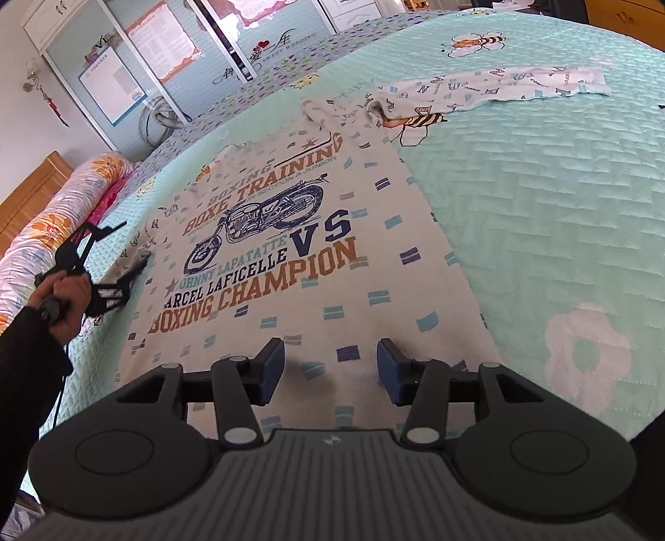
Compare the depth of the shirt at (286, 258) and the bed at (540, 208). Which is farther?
The shirt

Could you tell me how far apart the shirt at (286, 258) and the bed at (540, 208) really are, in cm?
About 19.0 centimetres

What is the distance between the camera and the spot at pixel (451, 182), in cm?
About 21.6 centimetres

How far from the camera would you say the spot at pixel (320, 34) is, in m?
About 1.787 metres

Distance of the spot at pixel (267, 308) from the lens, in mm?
About 218 millimetres

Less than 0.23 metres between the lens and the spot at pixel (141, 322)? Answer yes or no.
No

